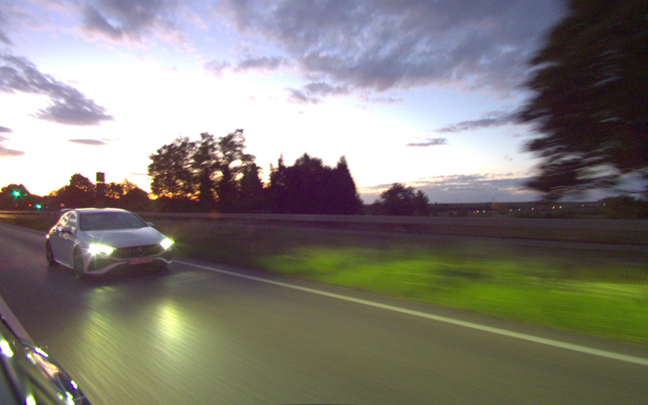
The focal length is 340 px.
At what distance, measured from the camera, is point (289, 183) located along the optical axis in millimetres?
37560

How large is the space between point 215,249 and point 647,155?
1944 cm

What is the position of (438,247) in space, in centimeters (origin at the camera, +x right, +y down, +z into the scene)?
(258, 96, 728)

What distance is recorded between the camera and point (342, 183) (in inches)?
1325

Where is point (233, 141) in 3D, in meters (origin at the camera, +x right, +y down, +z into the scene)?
(-10.05, -6.78, 39.38)

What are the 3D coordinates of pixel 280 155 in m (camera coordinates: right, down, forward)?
(-4.75, -5.48, 41.73)

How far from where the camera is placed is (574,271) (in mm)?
5284

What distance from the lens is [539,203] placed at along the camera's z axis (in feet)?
60.9

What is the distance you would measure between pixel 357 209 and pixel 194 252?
2618 centimetres

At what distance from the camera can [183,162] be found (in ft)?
143

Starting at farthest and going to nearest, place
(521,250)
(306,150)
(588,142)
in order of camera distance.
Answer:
1. (306,150)
2. (588,142)
3. (521,250)

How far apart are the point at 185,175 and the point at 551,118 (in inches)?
1465

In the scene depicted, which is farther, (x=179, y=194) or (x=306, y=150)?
(x=179, y=194)

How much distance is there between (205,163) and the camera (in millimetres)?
42095

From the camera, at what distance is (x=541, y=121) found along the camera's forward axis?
16143 millimetres

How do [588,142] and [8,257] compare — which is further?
[588,142]

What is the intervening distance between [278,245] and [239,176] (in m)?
34.0

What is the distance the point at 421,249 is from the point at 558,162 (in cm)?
1598

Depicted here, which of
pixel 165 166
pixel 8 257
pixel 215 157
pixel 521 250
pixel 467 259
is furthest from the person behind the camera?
pixel 165 166

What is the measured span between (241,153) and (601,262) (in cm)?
3736

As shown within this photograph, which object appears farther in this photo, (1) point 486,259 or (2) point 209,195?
(2) point 209,195

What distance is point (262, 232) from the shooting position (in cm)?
995

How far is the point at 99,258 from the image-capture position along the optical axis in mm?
8118
